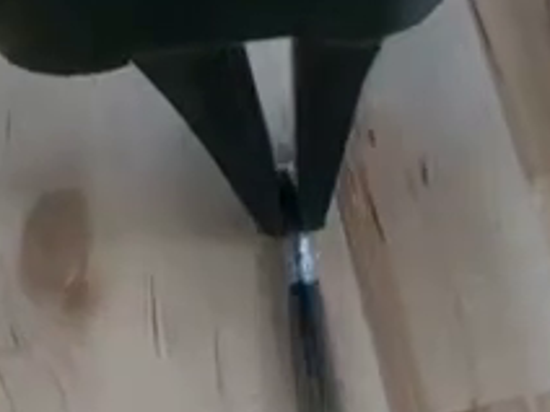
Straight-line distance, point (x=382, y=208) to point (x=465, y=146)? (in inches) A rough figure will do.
1 inch
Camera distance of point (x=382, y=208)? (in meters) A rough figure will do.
0.20 meters
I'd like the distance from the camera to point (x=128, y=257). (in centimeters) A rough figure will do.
20 centimeters
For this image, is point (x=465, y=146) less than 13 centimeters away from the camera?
No
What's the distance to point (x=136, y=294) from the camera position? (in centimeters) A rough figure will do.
19 centimeters
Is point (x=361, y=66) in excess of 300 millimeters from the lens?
No
